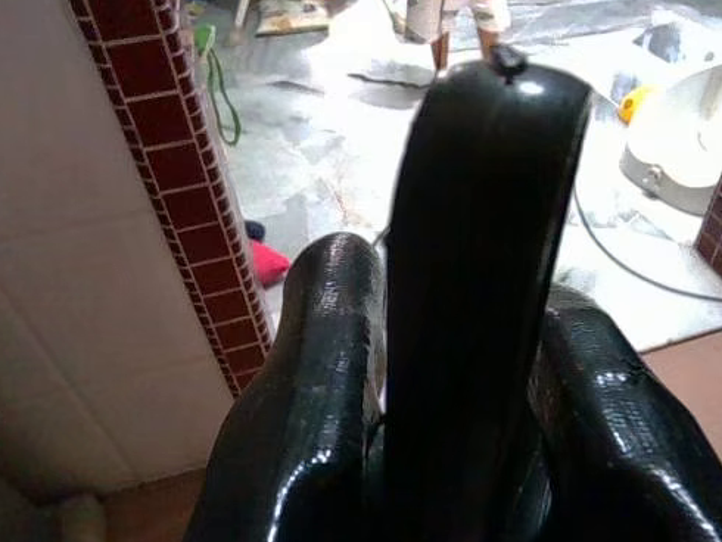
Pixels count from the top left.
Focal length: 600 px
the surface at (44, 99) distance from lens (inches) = 20.7
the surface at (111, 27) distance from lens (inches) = 19.3
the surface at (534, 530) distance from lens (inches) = 2.6
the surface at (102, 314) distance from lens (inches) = 28.1
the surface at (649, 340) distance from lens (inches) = 41.5
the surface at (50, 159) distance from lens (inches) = 22.3
